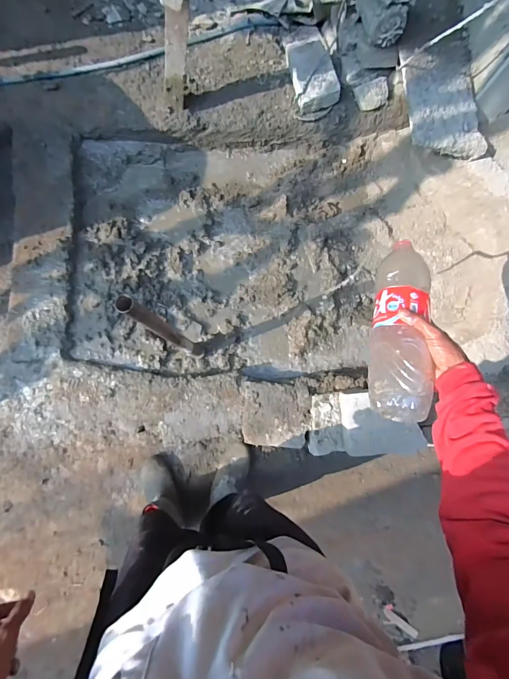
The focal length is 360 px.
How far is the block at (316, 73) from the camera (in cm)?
133.6
